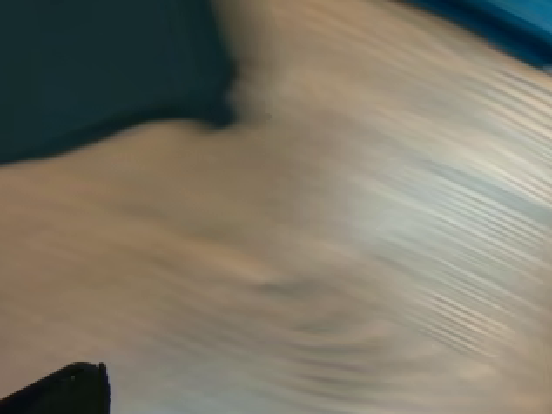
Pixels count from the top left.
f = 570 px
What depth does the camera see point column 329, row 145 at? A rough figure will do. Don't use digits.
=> Thirty centimetres.
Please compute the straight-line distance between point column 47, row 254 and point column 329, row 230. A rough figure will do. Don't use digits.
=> Fifteen centimetres.
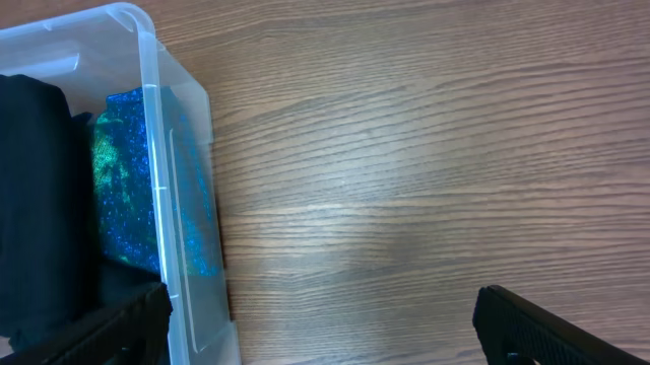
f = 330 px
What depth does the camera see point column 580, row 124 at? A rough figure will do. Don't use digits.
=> Thirty-four centimetres.
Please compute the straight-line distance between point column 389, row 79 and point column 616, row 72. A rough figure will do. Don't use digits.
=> Twenty-three centimetres.
